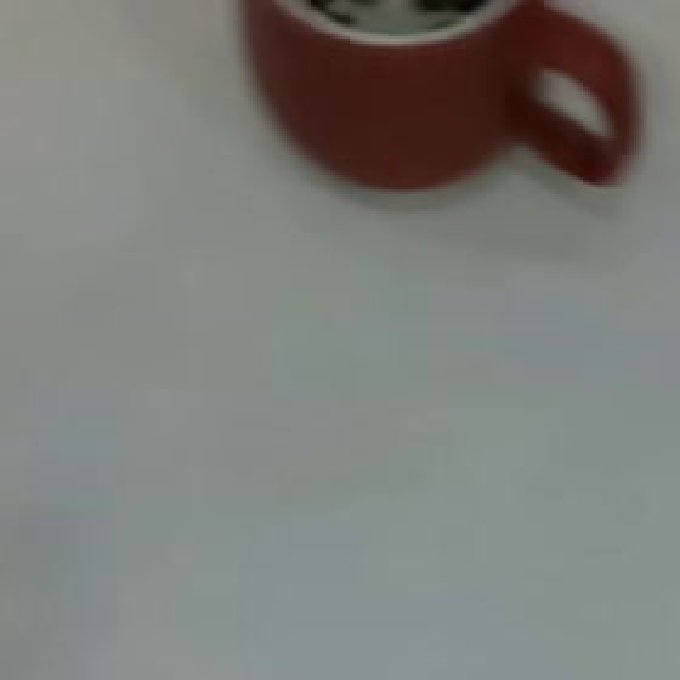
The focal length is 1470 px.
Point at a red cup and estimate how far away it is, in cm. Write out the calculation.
Location: (404, 110)
Edge pixels: (251, 55), (625, 55)
Size in pixels = 625 − 251 = 374 px
True size ≈ 10.8 cm
Distance from the camera = focal length × true size / size in pixels = 1470 × 10.8 / 374 = 42.4 cm
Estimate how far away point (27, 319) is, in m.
0.454
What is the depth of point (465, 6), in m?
0.458
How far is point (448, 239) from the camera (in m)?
0.463
